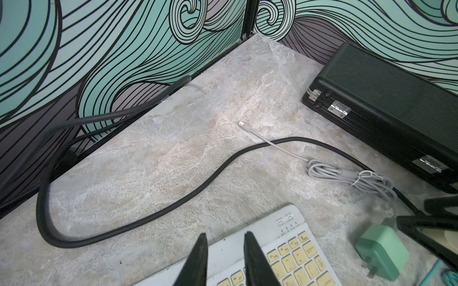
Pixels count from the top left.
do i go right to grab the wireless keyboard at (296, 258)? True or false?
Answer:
True.
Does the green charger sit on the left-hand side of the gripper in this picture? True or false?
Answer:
False.
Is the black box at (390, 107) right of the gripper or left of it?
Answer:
Right.
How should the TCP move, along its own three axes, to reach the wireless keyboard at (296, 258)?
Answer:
Right by 0.091 m, down by 0.126 m and forward by 0.060 m.
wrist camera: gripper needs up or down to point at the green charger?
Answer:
Down.
